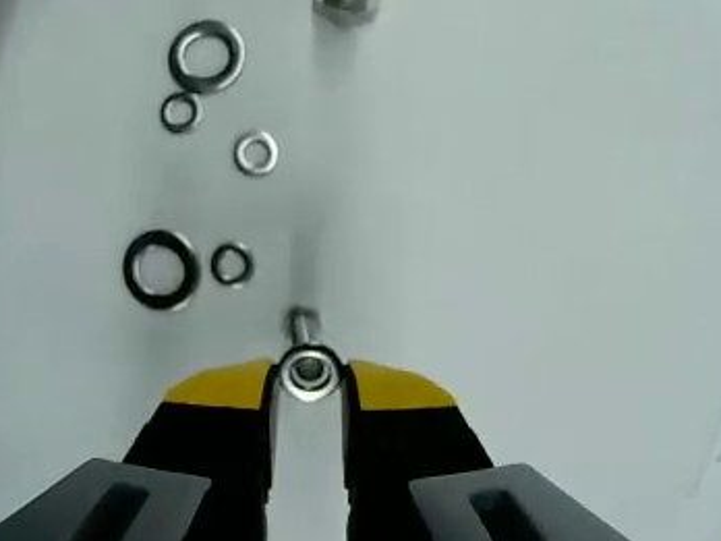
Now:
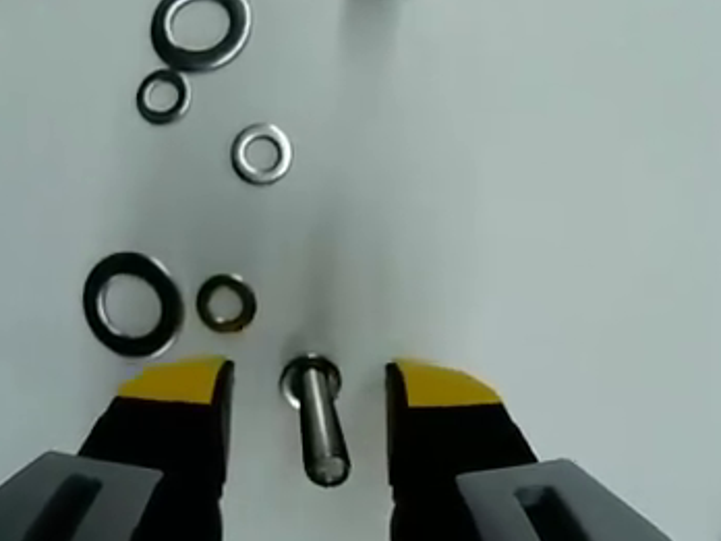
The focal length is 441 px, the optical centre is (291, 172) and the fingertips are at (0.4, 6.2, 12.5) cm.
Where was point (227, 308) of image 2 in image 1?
[233, 267]
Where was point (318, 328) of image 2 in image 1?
[303, 284]
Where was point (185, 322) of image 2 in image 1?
[202, 280]
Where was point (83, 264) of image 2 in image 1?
[122, 241]
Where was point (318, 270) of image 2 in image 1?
[301, 240]
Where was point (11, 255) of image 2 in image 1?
[59, 237]
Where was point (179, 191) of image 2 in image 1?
[194, 182]
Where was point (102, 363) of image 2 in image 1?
[136, 317]
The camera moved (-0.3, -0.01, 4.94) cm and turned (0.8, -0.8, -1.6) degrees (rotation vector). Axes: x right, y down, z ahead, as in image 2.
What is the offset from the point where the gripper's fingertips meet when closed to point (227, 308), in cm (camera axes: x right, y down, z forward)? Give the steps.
In image 1: (233, 267)
Lens distortion: too large to triangulate
Depth by eye ≈ 13.5 cm
Right of the camera = (x - centre x) * depth / focal length = (227 - 291) * 13.5 / 441 = -2.0 cm
Down from the camera = (y - centre y) * depth / focal length = (308 - 172) * 13.5 / 441 = 4.2 cm
From the fingertips = (right, down, depth) - fingertips = (-2.0, 4.2, 13.5) - (0.4, 6.2, 12.5) = (-2.4, -2.0, 1.0) cm
Between the fingers? no
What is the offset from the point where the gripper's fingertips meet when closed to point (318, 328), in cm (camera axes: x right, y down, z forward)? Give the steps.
In image 1: (303, 284)
Lens distortion: too large to triangulate
Depth by eye ≈ 13.5 cm
Right of the camera ≈ 0.9 cm
Down from the camera ≈ 5.0 cm
From the fingertips = (right, down, depth) - fingertips = (0.9, 5.0, 13.5) - (0.4, 6.2, 12.5) = (0.5, -1.2, 1.0) cm
Between the fingers? maybe
